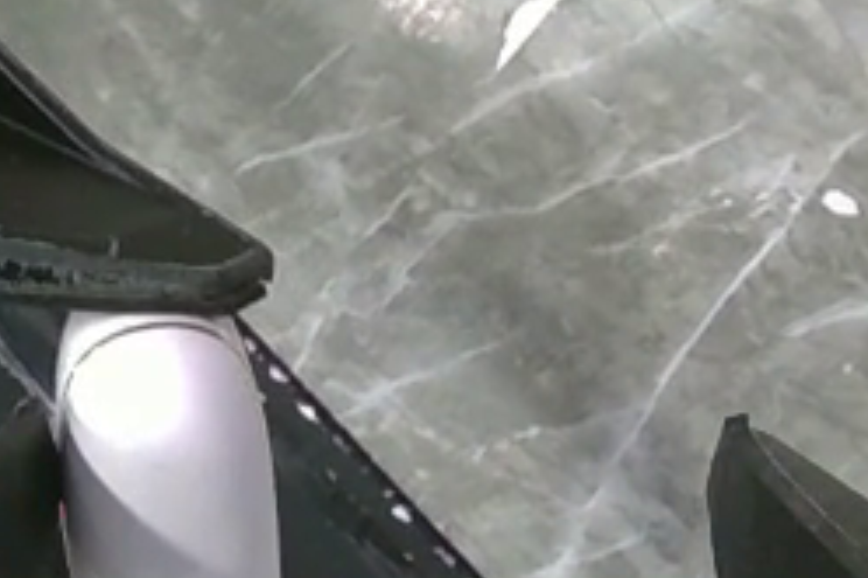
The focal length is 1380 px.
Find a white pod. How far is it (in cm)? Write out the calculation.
Pixel: (166, 443)
Edges: (68, 540), (274, 525)
Span in the image = √((274 − 68)² + (540 − 525)²) = 207 px
Actual span ≈ 2.2 cm
Depth = focal length × actual span / span in the image = 1380 × 2.2 / 207 = 14.7 cm
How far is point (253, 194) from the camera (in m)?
0.38
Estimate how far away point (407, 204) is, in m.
0.36
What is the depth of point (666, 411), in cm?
33.7
